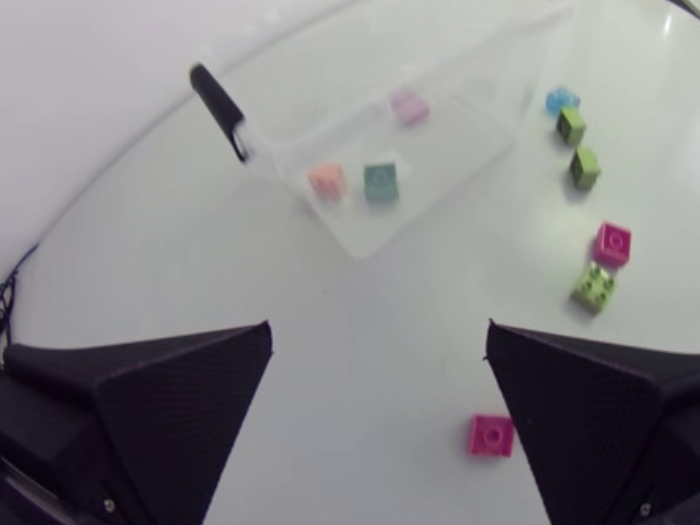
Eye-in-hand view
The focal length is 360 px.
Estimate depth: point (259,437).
Around 280 millimeters
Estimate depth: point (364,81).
Around 437 millimeters
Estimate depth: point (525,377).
Around 80 millimeters
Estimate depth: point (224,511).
Around 254 millimeters
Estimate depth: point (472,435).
Around 225 millimeters
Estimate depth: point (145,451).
Around 50 millimeters
